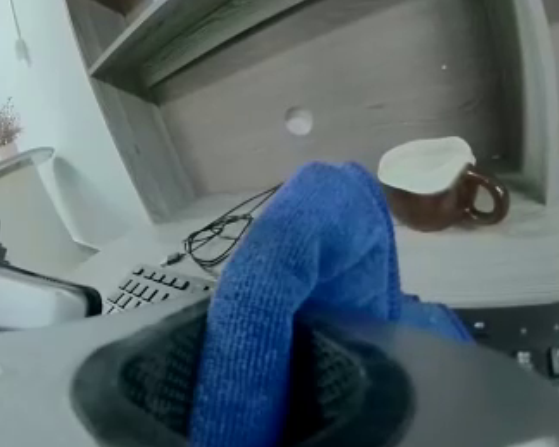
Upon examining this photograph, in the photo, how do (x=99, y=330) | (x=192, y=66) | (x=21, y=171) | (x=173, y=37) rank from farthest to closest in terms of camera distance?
1. (x=21, y=171)
2. (x=192, y=66)
3. (x=173, y=37)
4. (x=99, y=330)

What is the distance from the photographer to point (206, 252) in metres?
0.35

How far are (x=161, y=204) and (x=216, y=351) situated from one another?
506 millimetres

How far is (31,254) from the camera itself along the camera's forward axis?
31.75 inches

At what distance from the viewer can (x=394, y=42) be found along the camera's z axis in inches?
11.04

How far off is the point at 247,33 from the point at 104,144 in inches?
29.10

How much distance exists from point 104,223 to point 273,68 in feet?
3.87

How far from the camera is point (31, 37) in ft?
2.27

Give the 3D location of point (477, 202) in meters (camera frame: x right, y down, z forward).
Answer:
(0.186, -0.012, 0.219)

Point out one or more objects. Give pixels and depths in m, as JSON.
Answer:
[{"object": "cloth", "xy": [294, 292], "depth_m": 0.089}]

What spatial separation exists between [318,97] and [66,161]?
4.409 ft

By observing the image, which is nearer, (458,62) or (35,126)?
(458,62)

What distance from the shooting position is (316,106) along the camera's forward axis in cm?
37.9

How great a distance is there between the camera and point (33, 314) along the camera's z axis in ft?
0.31

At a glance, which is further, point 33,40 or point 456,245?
point 33,40

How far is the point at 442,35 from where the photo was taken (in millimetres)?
250

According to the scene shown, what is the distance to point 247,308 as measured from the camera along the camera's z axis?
82 mm

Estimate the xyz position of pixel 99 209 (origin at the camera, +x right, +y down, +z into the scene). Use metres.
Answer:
(-0.862, -0.034, 1.087)
